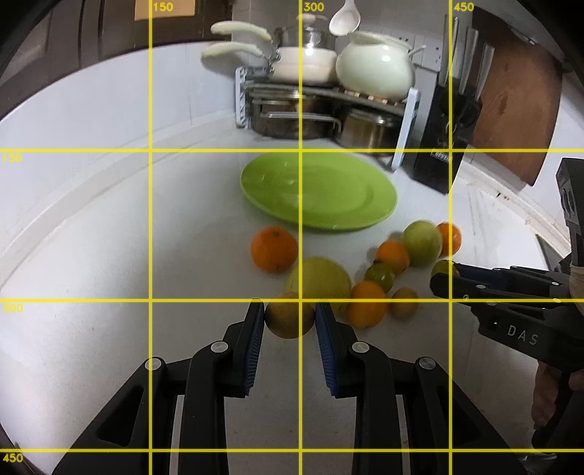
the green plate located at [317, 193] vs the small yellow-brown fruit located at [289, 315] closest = small yellow-brown fruit
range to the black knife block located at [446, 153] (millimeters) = 306
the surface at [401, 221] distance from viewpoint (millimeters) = 276
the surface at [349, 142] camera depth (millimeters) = 429
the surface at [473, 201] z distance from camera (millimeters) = 349
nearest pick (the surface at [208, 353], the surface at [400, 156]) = surface at [208, 353]
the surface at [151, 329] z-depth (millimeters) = 156
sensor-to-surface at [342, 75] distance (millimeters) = 315
